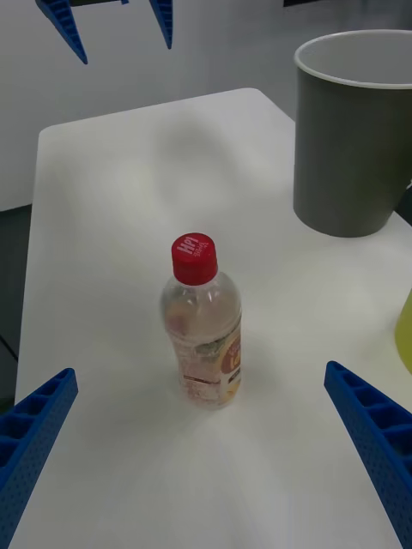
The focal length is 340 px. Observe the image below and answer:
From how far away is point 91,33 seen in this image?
143.4 centimetres

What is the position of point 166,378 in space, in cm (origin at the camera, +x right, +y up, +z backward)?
(-4.1, -11.7, -38.8)

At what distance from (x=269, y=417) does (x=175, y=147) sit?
613mm

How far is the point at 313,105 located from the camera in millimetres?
406

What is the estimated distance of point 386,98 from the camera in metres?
0.35

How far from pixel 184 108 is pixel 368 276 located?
2.243 feet

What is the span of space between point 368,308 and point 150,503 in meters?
0.34

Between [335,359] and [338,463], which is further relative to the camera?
[335,359]

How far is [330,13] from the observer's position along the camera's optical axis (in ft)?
5.57

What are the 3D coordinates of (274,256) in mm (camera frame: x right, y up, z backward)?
(108, 31, -509)

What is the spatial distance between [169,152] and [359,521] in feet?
2.29

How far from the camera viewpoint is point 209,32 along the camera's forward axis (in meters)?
1.58

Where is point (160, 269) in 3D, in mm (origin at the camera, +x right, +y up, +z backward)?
(-63, 11, -505)

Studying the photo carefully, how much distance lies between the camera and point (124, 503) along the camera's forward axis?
30.6cm

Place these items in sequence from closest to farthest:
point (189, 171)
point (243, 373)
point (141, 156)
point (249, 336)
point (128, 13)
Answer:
point (243, 373) → point (249, 336) → point (189, 171) → point (141, 156) → point (128, 13)

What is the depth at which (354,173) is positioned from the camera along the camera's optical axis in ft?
1.41

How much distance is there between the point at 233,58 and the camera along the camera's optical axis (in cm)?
170.8

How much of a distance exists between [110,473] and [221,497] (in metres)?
0.11

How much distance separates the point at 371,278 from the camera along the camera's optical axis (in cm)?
46.5

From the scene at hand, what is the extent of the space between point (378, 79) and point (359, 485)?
1.766 feet

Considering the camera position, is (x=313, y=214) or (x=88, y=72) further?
(x=88, y=72)

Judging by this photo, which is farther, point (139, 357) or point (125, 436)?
point (139, 357)

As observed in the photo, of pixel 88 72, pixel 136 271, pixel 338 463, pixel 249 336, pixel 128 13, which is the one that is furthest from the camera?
pixel 88 72
